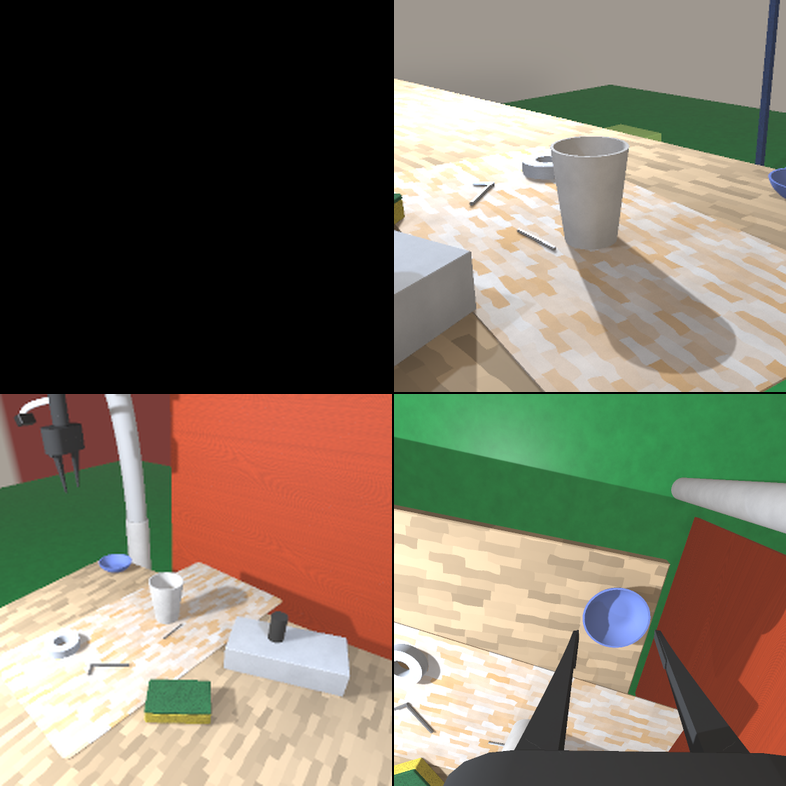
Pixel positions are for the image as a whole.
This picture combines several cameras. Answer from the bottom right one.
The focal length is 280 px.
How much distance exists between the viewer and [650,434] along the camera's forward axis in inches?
44.48

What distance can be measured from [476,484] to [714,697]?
3.985 ft

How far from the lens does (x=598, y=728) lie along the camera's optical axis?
0.530 metres

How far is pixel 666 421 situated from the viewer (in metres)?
1.111

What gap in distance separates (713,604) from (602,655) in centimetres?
62.6

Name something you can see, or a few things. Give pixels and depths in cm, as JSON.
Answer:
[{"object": "bowl", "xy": [616, 617], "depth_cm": 43.6}, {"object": "hex key", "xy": [415, 715], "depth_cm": 51.5}]

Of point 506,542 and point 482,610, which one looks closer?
point 506,542

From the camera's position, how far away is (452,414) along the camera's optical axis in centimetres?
111.0

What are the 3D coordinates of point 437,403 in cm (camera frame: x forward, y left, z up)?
(109.6, 59.6, 72.7)

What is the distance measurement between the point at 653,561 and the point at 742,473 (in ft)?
3.441

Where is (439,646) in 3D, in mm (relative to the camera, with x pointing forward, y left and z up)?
(463, 247, -94)

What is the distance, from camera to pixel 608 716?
51.8 centimetres

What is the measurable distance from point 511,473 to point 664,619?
96.9 centimetres

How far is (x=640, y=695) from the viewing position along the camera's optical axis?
1528mm

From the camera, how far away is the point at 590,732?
1.752 feet

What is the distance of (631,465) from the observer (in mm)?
1174

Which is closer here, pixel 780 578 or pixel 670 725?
pixel 670 725

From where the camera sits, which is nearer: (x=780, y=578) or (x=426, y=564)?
(x=426, y=564)
